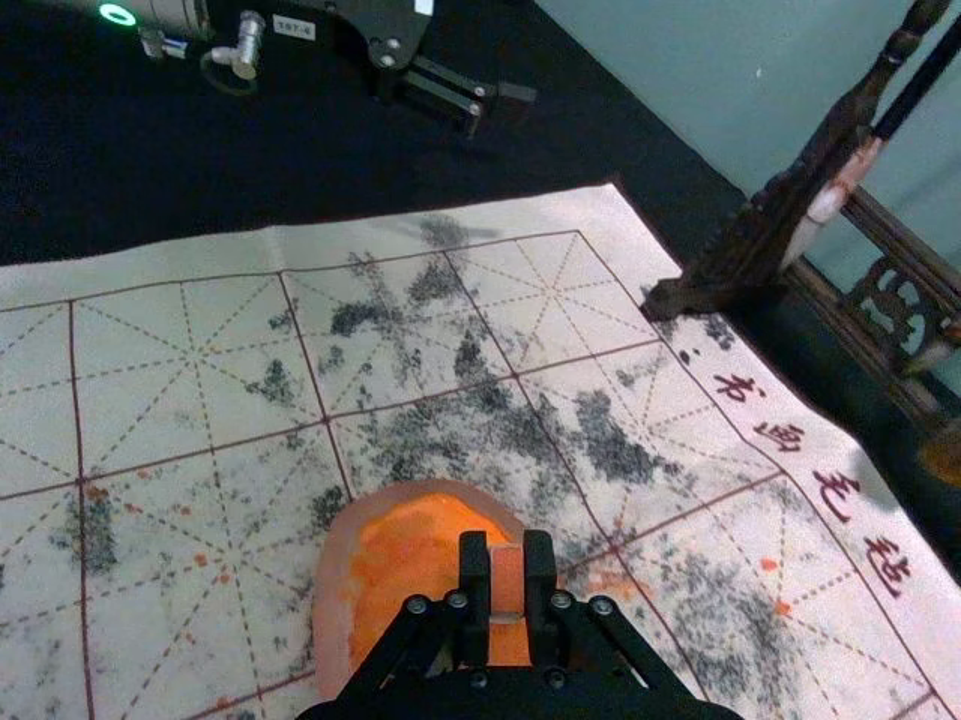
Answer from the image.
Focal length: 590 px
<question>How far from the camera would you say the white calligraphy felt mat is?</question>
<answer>The depth is 25.6 centimetres.</answer>
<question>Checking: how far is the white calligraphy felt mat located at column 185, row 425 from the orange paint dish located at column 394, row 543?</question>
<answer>10.8 centimetres or so.</answer>
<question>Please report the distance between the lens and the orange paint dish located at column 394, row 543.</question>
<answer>The camera is 22.6 centimetres from the orange paint dish located at column 394, row 543.</answer>
